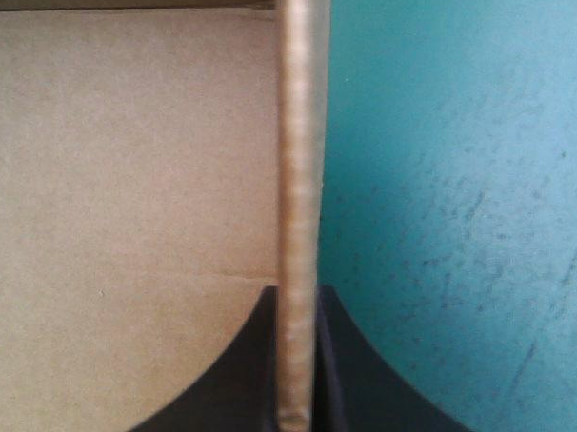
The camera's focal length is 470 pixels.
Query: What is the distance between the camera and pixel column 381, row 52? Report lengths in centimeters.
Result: 25.9
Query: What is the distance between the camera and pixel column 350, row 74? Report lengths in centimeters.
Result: 26.6
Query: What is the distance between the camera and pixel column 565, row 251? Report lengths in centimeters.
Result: 21.0
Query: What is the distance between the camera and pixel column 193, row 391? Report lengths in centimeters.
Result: 7.5
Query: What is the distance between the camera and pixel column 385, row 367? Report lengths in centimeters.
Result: 8.3
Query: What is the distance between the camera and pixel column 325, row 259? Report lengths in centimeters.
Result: 25.1
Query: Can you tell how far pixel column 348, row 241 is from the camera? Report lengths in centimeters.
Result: 24.8
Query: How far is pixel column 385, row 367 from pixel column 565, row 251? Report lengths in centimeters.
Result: 16.5
